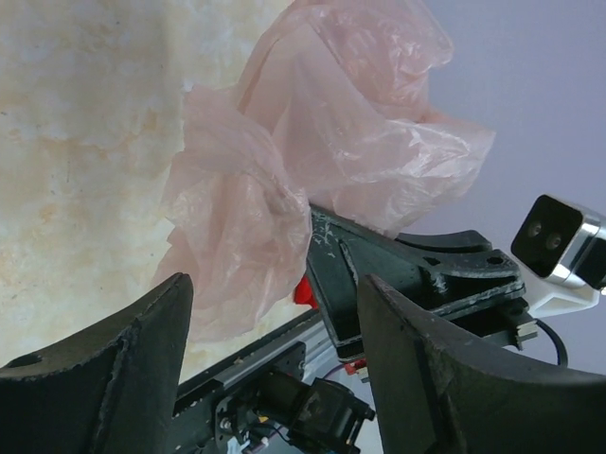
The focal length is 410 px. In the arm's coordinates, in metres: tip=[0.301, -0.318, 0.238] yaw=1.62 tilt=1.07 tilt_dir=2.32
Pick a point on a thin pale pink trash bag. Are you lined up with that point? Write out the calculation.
Thin pale pink trash bag: pixel (326, 130)
Where the gripper would land if it went straight down: (7, 204)
Gap right in the image ≈ 0.053 m
Gap up in the image ≈ 0.051 m
Image right, in the arm's axes = (cos(yaw), sin(yaw)) = (cos(1.62), sin(1.62)) = (-0.049, 0.999)
Image up, in the arm's axes = (-sin(yaw), cos(yaw)) = (-0.999, -0.049)
Move = gap right · image right + gap up · image up = 0.053 · (-0.049, 0.999) + 0.051 · (-0.999, -0.049) = (-0.054, 0.050) m
Target = tip + move = (0.301, -0.318) + (-0.054, 0.050) = (0.247, -0.268) m
Distance to move = √((-0.054)² + 0.050²) = 0.074 m
Lined up (within 0.02 m)? 0.074 ≥ 0.02, so no
